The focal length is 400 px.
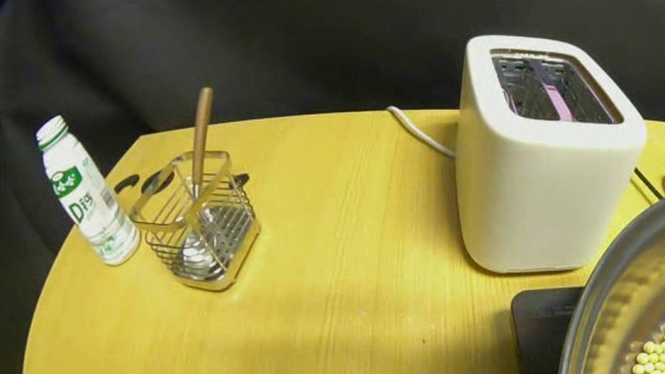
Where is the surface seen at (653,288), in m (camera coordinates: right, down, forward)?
(0.154, 0.056, 0.140)

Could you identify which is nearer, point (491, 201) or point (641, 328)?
point (641, 328)

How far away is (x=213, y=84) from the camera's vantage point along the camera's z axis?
0.69 metres

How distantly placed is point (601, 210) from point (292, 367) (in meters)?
0.29

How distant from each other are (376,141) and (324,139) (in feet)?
0.25

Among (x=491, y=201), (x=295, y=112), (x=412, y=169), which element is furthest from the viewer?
(x=295, y=112)

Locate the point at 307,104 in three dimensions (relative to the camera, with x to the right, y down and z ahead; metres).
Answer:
(-0.056, -0.169, 0.720)

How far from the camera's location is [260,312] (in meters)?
0.35

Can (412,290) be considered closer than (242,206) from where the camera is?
Yes

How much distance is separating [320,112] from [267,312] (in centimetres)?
47.4

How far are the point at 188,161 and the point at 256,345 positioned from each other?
0.727 ft

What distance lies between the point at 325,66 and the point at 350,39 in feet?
0.22

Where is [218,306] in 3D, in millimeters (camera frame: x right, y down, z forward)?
(-121, 119, 361)

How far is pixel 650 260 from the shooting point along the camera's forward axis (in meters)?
0.14

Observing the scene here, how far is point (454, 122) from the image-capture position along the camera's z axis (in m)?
0.53

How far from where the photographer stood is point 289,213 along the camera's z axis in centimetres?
44.1

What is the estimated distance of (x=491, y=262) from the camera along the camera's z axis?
30.9 cm

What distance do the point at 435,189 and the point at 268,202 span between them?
7.66 inches

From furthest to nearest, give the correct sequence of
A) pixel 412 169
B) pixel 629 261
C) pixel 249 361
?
pixel 412 169, pixel 249 361, pixel 629 261

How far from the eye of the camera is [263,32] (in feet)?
2.04

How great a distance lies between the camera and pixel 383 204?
42.4 cm

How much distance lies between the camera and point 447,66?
2.078ft

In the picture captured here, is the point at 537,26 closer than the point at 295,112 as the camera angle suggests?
Yes
